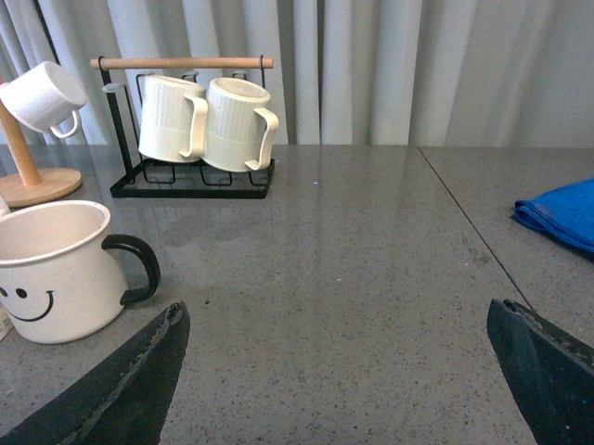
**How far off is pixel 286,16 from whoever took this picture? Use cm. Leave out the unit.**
63.7

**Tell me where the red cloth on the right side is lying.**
The cloth on the right is blue, not red, and it lies on the grey surface at the edge of the view.

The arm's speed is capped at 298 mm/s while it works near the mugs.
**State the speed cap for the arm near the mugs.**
298 mm/s

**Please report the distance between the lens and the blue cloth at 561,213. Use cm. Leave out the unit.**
41.7

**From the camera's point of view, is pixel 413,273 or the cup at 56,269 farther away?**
pixel 413,273

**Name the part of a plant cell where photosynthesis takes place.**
The chloroplast

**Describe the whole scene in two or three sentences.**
Several white mugs sit on the left side of a grey speckled surface, some of them on a black wire rack with a wooden bar and one on a wooden stand. A blue cloth lies at the right edge, and the middle of the surface is mostly clear. Two dark gripper fingers reach in from the bottom corners.

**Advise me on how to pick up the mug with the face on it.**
Grip it gently by its black handle or across its body, keeping it steady so it doesn't knock into anything.

